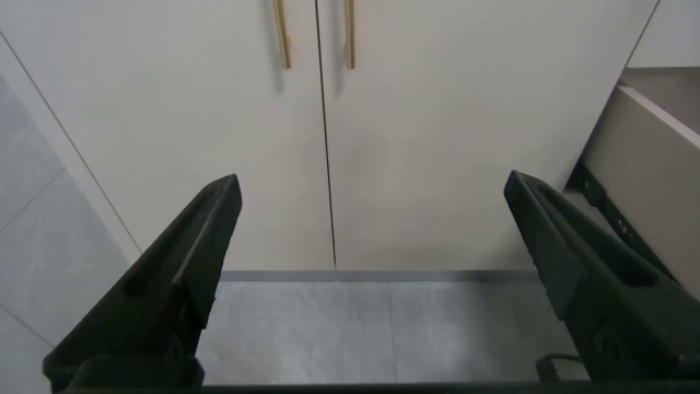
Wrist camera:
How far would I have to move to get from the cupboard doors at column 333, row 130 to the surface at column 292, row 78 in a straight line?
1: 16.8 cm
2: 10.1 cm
2: 10.1 cm
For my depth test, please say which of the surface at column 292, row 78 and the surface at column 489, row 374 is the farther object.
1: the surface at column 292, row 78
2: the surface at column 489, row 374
2: the surface at column 489, row 374
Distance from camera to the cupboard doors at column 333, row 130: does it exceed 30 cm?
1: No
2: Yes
2: Yes
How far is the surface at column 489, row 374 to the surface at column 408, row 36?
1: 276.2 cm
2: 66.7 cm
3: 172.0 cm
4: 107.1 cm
2: 66.7 cm
